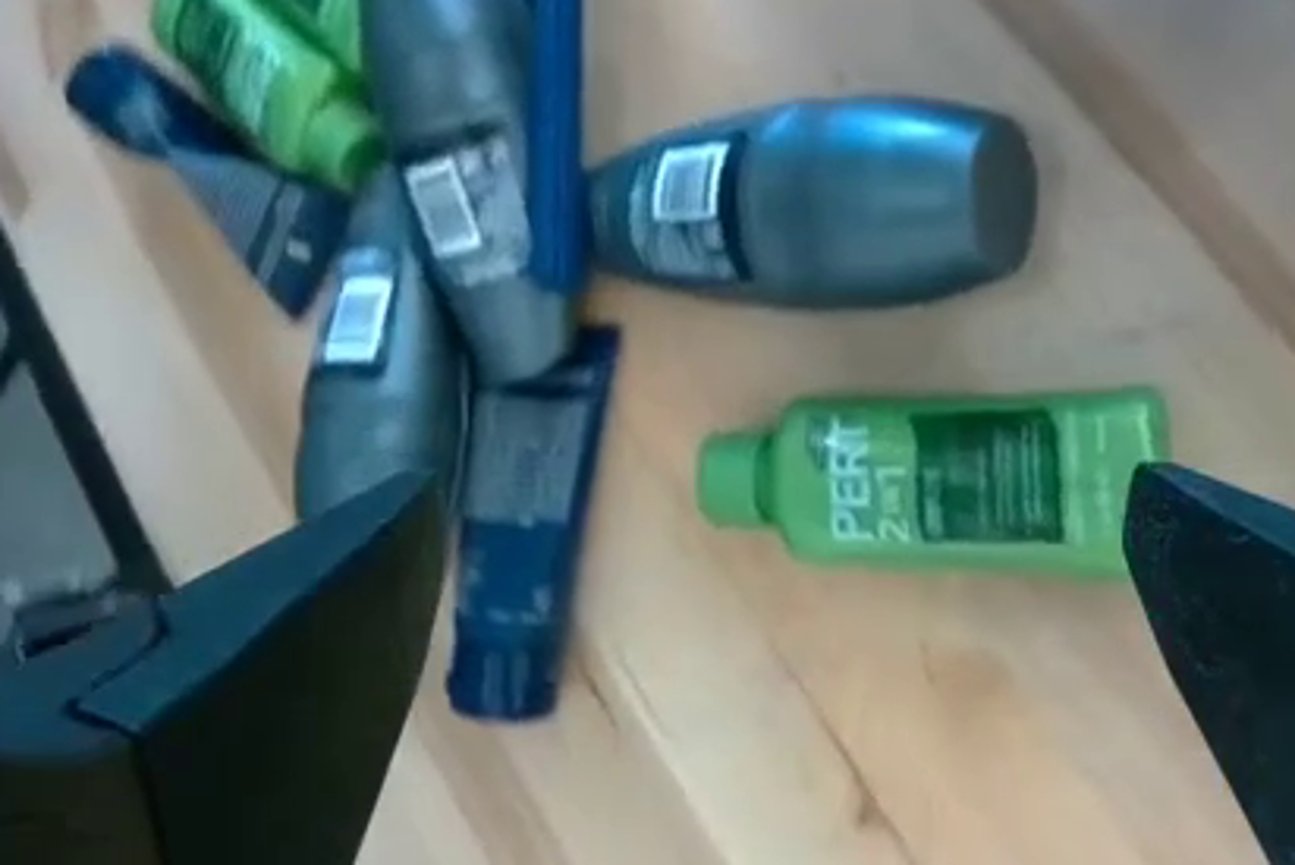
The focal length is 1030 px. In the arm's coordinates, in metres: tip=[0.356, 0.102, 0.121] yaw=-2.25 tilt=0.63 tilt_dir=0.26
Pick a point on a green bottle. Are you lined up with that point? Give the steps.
Green bottle: pixel (938, 473)
Spot straight below the gripper: (1039, 448)
Error right in the picture ≈ -0.019 m
Error up in the picture ≈ -0.005 m
Picture right, in the arm's axes = (cos(yaw), sin(yaw)) = (cos(-2.25), sin(-2.25)) = (-0.628, -0.778)
Picture up, in the arm's axes = (-sin(yaw), cos(yaw)) = (0.778, -0.628)
Move = error right × picture right + error up × picture up = -0.019 × (-0.628, -0.778) + (-0.005) × (0.778, -0.628) = (0.008, 0.018) m
Target = tip + move = (0.356, 0.102) + (0.008, 0.018) = (0.364, 0.120) m
Distance to move = √(0.008² + 0.018²) = 0.01970 m
Lined up (within 0.02 m)? 0.01970 < 0.02, so yes
